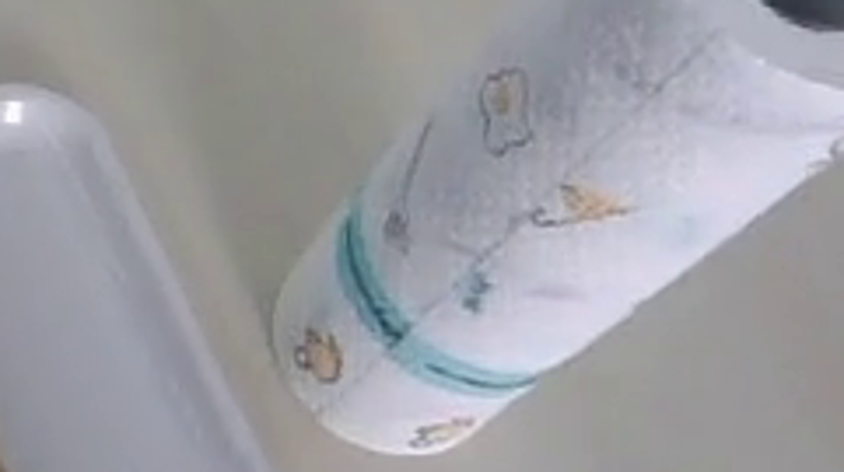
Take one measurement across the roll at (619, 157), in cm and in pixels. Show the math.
Actual span ~ 7.8 cm
Endpoints: (510, 14), (699, 262)
Apparent span = sqrt((699 - 510)**2 + (262 - 14)**2) = 312 px
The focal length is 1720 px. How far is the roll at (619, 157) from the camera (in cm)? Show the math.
Depth = focal length * actual span / apparent span = 1720 * 7.8 / 312 = 43.0 cm
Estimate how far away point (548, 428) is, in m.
0.585
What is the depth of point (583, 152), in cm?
40.7
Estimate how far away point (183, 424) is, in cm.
54.5
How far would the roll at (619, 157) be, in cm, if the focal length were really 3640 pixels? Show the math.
Depth = focal length * actual span / apparent span = 3640 * 7.8 / 312 = 91.0 cm
